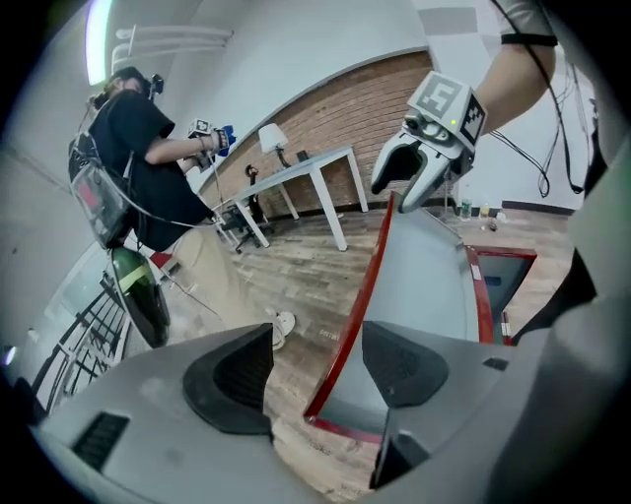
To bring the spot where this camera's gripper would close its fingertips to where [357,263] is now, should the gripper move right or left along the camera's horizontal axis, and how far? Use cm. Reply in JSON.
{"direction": "right", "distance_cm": 27.9}

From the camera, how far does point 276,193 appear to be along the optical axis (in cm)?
225.1

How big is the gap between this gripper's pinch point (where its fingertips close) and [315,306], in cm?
87.4

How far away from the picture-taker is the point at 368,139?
47.18 inches

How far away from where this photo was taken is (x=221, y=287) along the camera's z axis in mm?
505

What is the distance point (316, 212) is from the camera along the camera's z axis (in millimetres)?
2132

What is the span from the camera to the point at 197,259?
43.6 centimetres

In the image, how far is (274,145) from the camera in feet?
3.118

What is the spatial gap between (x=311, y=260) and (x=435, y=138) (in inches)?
49.09

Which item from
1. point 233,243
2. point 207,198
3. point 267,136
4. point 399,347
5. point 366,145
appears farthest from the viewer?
point 207,198

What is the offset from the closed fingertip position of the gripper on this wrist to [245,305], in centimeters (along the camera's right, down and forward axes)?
(-32.6, 18.7, 47.7)

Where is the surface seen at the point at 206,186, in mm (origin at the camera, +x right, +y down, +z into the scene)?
(-3017, -1718, 3256)

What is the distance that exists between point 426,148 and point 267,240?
2.098 metres

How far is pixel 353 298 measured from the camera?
87.5cm

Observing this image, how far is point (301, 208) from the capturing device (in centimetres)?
224.7

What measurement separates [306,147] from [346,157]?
1.676 ft

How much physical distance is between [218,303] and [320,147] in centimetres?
172.1

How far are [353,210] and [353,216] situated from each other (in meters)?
0.136

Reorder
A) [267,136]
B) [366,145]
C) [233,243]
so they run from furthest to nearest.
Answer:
[233,243]
[366,145]
[267,136]

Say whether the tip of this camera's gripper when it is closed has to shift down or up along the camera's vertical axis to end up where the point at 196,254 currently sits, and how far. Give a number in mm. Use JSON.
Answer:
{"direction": "up", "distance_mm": 39}

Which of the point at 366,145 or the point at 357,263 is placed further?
the point at 366,145

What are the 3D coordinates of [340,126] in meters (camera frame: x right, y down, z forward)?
(0.211, -1.235, 1.222)

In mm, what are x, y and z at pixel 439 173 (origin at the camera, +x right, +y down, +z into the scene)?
(157, -101, 152)

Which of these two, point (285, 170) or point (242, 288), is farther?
point (285, 170)

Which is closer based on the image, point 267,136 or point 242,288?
point 242,288

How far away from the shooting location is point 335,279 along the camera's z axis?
3.469ft

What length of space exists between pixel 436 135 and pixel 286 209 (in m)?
2.409
